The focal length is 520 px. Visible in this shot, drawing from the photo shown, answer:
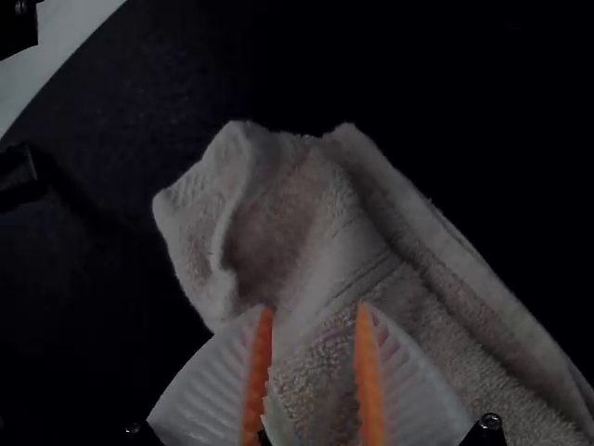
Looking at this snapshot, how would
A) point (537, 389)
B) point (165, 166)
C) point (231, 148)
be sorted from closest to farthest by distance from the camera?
point (537, 389), point (231, 148), point (165, 166)

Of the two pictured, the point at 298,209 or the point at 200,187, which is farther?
the point at 200,187

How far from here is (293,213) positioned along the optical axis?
0.16 meters

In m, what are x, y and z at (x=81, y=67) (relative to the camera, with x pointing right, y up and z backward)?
(-0.203, 0.150, -0.403)

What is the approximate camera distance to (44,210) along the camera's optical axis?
34.9cm

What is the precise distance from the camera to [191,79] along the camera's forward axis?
12.73 inches

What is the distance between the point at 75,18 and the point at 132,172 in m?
0.28

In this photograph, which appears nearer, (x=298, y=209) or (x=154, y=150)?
(x=298, y=209)

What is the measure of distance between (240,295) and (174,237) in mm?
69

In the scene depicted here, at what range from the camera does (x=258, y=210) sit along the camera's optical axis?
16.0cm

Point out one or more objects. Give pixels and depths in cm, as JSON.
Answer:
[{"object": "towel", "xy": [422, 325], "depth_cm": 14.5}]

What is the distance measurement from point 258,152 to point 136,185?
6.96 inches

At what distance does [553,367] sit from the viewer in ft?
0.42

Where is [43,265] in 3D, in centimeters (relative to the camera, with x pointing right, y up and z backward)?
(-19.0, -2.4, -32.8)

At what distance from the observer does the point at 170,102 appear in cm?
32.4

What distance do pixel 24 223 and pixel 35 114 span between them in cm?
12.1

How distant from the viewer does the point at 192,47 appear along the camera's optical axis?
0.34 meters

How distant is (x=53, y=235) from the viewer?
33.3 centimetres
